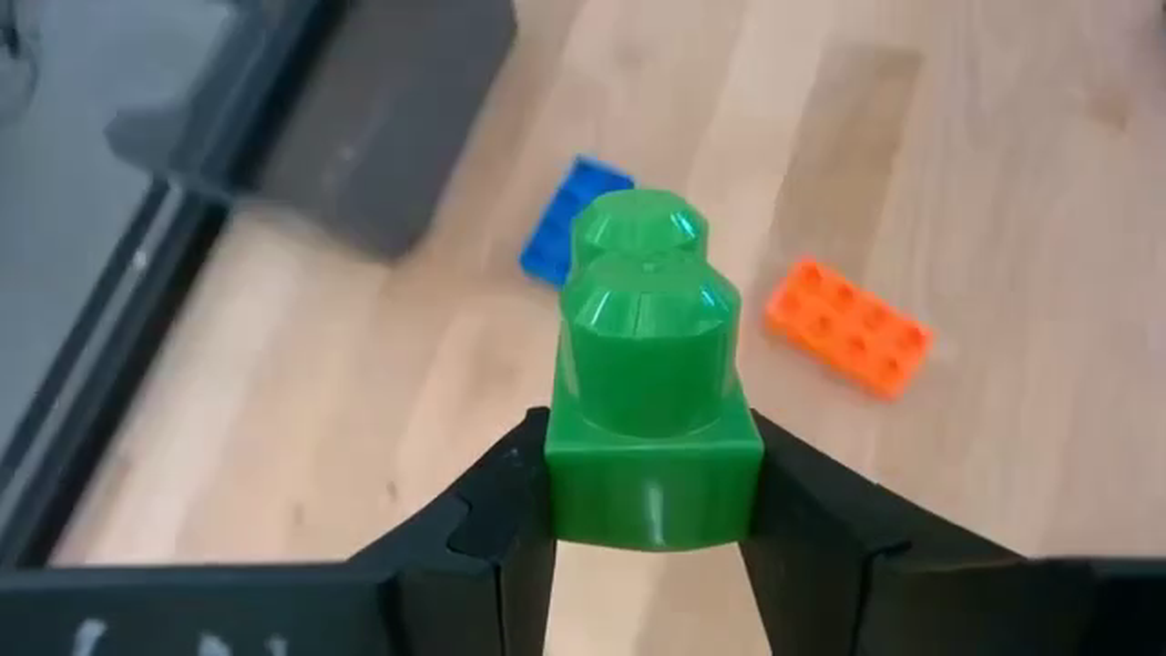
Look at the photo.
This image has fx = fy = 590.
Teleop here, how wide is the orange studded block at (868,339) so I can set the jaws (mm)? Roughly is fine. Say it as you would aloud.

thirty-three millimetres

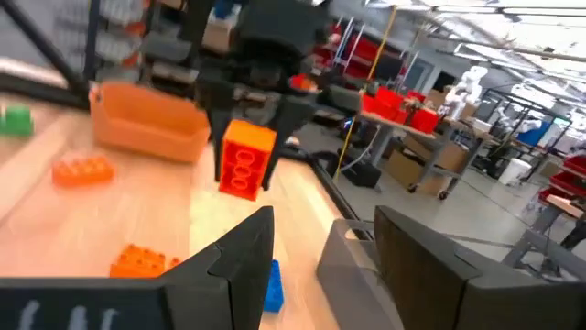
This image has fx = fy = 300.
Teleop here, how wide is the orange block at (249,138) so I can set the jaws (mm)? Roughly is fine. Say it as you would aloud.

thirty millimetres

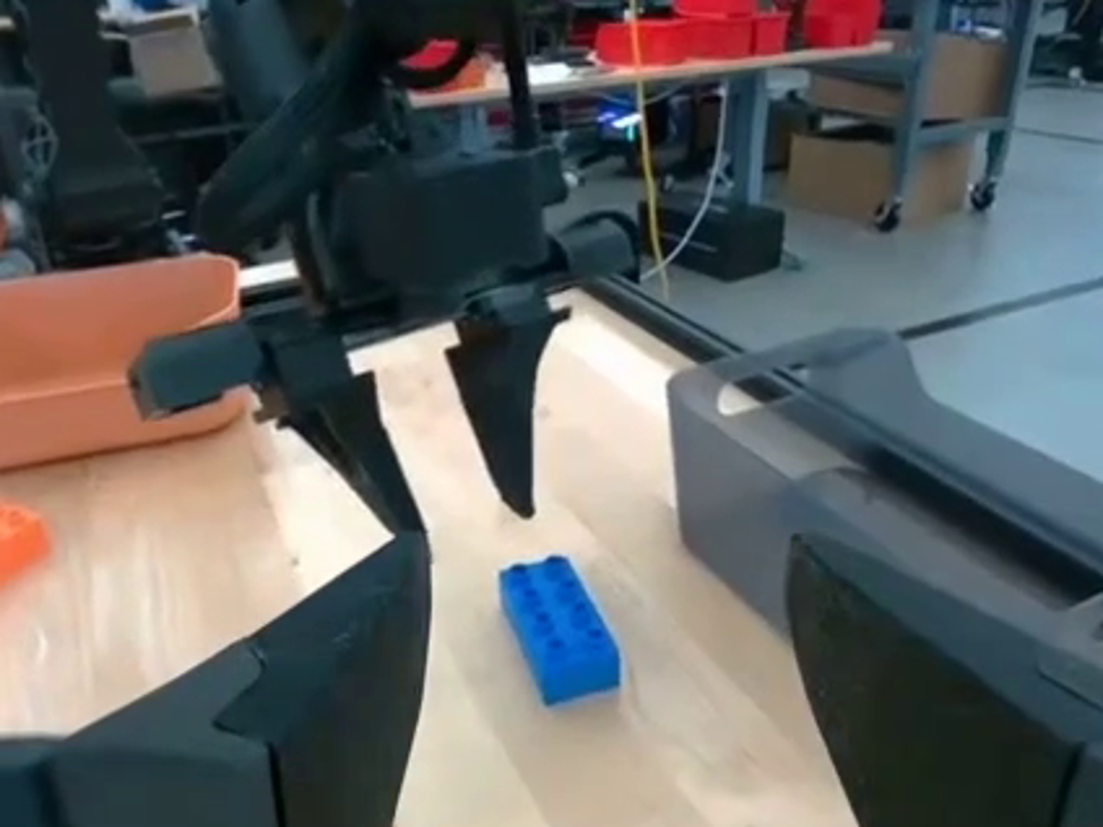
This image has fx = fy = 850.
Teleop here, how wide is the blue block at (558,625) so I can set the jaws (mm)? Roughly is fine. Say it as you would aloud.

thirty-three millimetres

